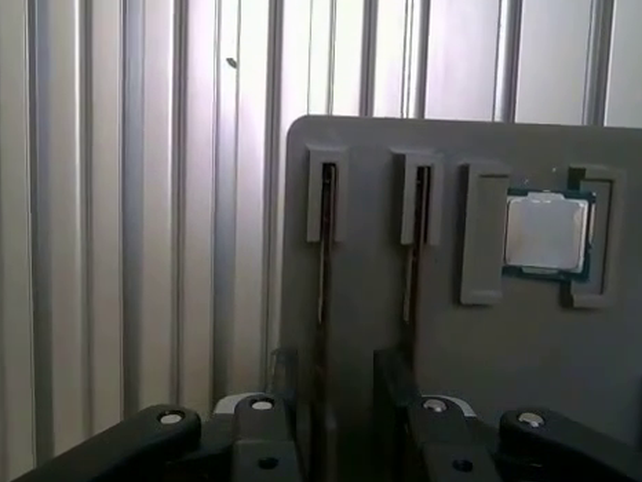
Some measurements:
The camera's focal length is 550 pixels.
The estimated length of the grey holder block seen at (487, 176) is 5.8 cm.
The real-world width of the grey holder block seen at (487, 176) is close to 1.7 cm.
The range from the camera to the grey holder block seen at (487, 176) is 22.0 cm.
